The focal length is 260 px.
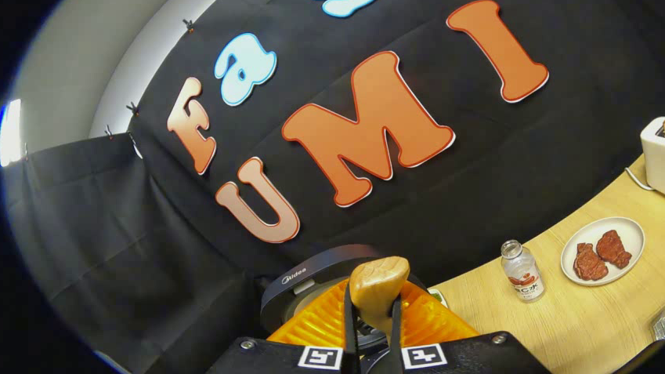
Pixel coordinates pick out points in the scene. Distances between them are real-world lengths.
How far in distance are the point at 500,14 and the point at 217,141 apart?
3.107 ft

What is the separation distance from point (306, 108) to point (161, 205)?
81.5cm

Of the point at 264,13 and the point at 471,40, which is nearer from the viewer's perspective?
the point at 471,40

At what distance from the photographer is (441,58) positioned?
1.547ft

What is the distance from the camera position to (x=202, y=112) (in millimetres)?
756

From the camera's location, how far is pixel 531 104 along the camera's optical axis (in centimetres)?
43.2

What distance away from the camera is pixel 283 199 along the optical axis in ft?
2.480

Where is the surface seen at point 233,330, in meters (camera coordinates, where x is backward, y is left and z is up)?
(-0.741, 0.393, -0.614)

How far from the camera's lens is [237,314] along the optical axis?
80.8 cm

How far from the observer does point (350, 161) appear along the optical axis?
0.633 meters

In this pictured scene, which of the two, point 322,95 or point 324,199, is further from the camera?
point 324,199

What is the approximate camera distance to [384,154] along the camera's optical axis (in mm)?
596

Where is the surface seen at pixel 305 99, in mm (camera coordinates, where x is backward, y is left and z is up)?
(-616, 77, 257)

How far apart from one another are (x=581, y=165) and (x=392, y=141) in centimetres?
55.5

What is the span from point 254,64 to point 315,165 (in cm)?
39.1

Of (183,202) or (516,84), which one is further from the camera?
(183,202)

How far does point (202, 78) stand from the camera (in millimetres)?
712
